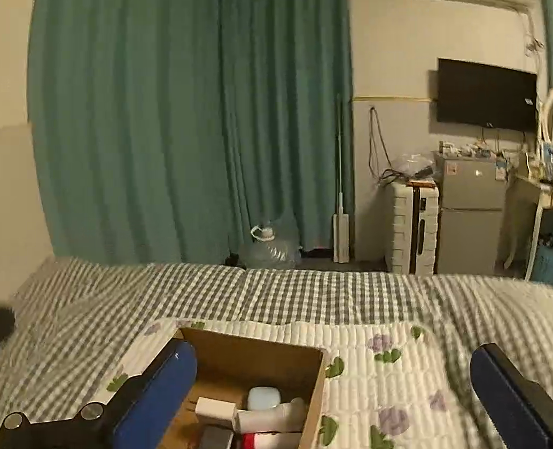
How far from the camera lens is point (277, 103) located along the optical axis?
2234mm

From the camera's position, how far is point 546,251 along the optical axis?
1.523 m

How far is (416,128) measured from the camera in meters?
1.988

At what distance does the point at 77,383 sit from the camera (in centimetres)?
43.2

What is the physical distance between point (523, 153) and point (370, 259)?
1.365 meters

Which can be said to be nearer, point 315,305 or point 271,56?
point 315,305

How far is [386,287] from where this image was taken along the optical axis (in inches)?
25.65

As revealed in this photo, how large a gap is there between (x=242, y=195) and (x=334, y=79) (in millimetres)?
1076

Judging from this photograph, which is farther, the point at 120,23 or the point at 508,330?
the point at 120,23

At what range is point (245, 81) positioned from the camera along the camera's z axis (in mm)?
2254

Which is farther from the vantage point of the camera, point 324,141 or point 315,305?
point 324,141

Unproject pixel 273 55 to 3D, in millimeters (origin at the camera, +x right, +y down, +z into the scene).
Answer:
(-65, -1201, 2140)

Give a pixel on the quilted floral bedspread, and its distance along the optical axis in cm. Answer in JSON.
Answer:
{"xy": [389, 401], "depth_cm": 40.2}

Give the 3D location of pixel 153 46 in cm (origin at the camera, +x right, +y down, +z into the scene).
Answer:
(-67.3, -91.3, 144.7)

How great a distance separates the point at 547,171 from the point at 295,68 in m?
1.809

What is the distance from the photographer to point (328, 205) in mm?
2369

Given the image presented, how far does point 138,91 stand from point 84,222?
655 millimetres

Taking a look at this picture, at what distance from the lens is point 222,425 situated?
36.8 centimetres

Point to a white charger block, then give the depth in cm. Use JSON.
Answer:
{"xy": [213, 406], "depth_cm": 37.5}
